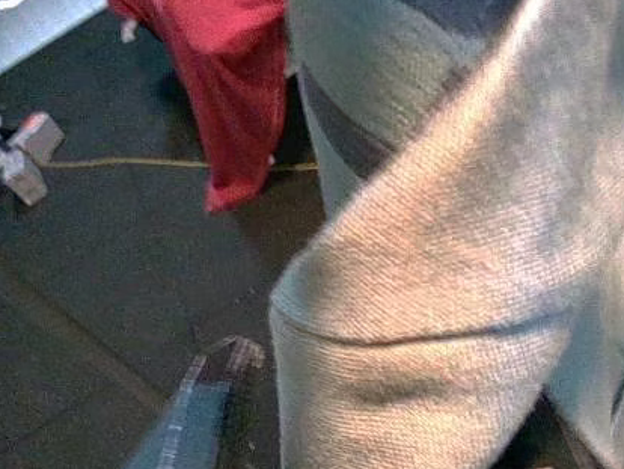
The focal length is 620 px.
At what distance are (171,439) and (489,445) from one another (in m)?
0.038

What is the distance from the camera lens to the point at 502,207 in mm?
63

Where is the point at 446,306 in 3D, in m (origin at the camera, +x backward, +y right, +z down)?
(-0.065, 0.014, 0.008)

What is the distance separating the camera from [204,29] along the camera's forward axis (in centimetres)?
109.4

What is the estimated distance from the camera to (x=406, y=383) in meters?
0.067

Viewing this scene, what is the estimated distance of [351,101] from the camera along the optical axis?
0.071m

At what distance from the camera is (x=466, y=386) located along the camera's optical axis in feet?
0.217

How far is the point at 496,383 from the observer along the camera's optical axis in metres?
0.066

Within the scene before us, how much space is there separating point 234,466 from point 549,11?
0.061 metres

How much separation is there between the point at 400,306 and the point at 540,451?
0.025 m

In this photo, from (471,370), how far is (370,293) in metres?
0.014

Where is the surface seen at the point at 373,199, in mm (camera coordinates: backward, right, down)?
(-63, 6, -4)

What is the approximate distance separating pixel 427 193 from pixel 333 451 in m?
0.035

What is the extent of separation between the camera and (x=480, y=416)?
2.63 inches

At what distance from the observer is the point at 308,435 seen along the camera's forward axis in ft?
0.258

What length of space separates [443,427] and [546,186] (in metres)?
0.028

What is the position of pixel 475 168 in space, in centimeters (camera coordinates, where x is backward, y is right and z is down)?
(-6.2, 1.6, -0.7)

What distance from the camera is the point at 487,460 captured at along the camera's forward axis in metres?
0.069
